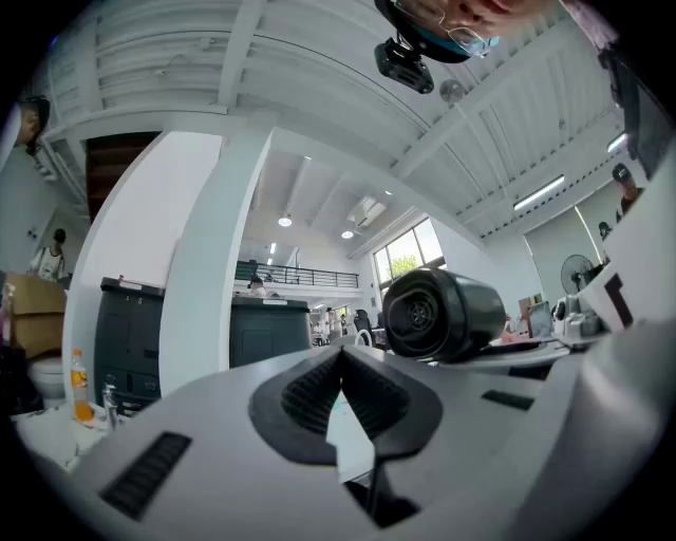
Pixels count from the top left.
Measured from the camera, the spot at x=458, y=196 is 2.06 m away.
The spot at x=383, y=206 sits 5.41 m from the camera.
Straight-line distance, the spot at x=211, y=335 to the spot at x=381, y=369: 0.56 m.
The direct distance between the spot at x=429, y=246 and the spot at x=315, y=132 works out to 4.98 m.
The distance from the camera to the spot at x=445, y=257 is 4.32 m.
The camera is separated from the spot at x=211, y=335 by 0.40 m.
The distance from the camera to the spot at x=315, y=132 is 1.14 m.
